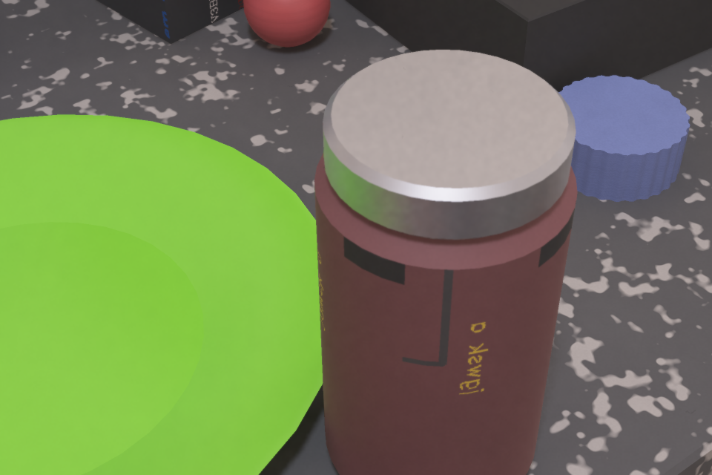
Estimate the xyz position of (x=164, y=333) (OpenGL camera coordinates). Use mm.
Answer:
(-65, -33, -372)

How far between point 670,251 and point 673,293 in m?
0.02

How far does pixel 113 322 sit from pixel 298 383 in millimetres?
78

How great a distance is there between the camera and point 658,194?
43.1 cm

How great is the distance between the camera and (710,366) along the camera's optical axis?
365mm

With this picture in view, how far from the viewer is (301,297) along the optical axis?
1.203ft

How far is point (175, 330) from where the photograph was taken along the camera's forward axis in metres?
0.37

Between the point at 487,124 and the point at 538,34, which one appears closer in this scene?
the point at 487,124

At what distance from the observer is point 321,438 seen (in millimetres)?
344

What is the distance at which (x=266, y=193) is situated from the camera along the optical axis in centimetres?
40.4

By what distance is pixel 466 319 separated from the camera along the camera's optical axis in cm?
26.0

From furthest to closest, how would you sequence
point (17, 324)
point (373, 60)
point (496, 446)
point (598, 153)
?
point (373, 60)
point (598, 153)
point (17, 324)
point (496, 446)

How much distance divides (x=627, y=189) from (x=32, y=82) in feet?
0.87

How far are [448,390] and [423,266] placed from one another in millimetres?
43

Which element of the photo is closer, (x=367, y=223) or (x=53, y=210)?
(x=367, y=223)

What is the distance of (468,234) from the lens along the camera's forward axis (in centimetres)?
24.5

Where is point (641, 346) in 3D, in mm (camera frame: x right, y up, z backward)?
(97, -37, -372)

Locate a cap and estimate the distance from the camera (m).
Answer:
[625, 137], 0.421 m
